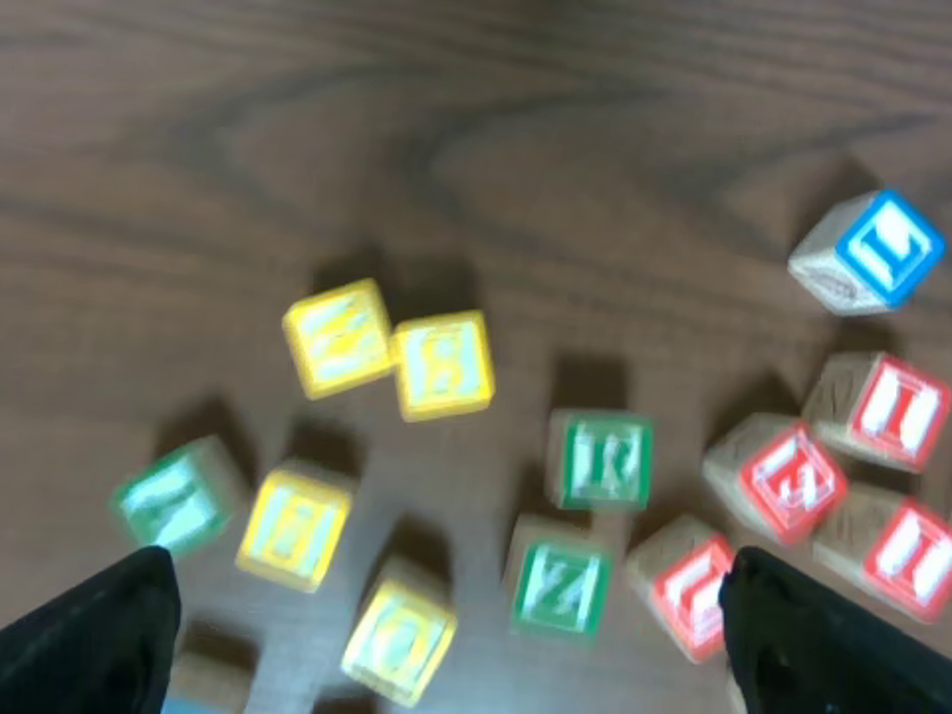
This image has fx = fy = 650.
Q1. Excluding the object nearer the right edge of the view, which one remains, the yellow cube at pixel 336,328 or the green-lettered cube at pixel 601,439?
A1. the yellow cube

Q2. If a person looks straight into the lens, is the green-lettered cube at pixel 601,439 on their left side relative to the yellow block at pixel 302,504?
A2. yes

